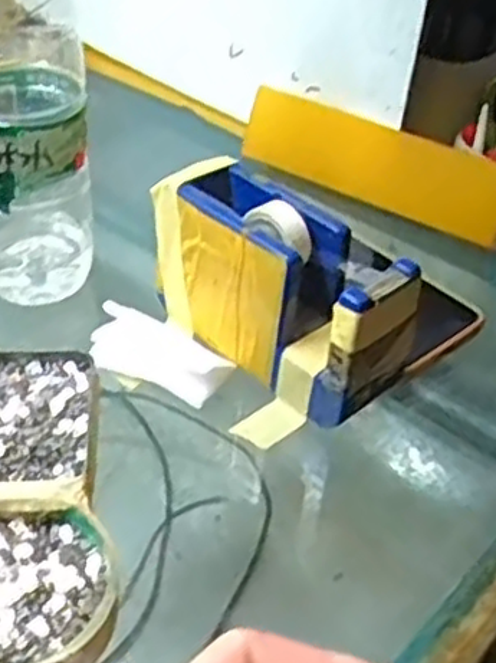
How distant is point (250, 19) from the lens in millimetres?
631

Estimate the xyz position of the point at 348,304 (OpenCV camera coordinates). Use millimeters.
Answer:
(42, -12, 377)

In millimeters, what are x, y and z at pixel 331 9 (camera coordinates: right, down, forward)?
(54, -211, 577)

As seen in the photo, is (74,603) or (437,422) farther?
(437,422)

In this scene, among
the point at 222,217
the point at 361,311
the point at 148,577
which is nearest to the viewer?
the point at 361,311

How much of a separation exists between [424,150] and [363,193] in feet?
0.183

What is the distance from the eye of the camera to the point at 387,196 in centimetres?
61.1

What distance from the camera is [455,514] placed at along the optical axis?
0.618 meters

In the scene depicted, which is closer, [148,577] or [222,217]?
[222,217]

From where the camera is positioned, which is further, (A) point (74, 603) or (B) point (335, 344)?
(B) point (335, 344)

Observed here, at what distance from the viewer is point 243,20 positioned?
0.638 m

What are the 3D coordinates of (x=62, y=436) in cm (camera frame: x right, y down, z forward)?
(-8.4, 4.8, 39.8)

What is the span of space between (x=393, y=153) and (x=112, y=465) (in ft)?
0.944

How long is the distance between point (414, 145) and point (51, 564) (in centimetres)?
36.8

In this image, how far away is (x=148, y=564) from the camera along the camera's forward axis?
56.5cm

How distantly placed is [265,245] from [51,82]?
155 mm

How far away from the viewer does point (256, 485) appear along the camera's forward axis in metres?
0.615

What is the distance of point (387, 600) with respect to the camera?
1.897 ft

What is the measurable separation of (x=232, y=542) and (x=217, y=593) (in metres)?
0.035

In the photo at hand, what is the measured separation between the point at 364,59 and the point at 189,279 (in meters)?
0.222

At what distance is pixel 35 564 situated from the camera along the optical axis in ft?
1.120

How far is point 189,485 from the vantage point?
2.031 feet

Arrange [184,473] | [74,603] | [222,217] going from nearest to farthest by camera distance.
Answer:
1. [74,603]
2. [222,217]
3. [184,473]
